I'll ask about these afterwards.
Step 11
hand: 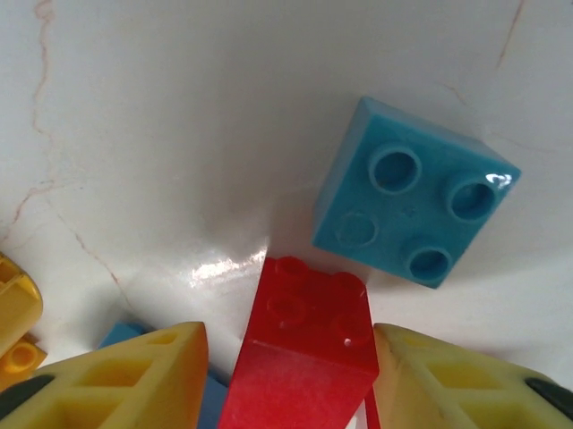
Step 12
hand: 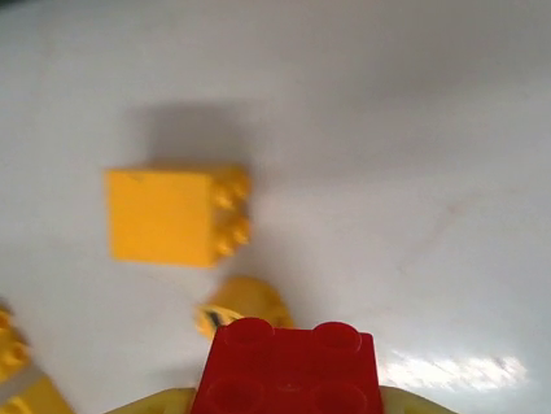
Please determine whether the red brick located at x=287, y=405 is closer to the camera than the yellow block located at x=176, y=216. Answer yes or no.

yes

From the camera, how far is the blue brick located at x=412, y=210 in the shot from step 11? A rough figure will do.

around 72mm

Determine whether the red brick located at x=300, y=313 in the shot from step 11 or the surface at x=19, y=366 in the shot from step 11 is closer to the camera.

the red brick located at x=300, y=313 in the shot from step 11

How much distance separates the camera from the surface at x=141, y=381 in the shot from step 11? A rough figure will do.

around 63mm

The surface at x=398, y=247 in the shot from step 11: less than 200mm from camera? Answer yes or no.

yes

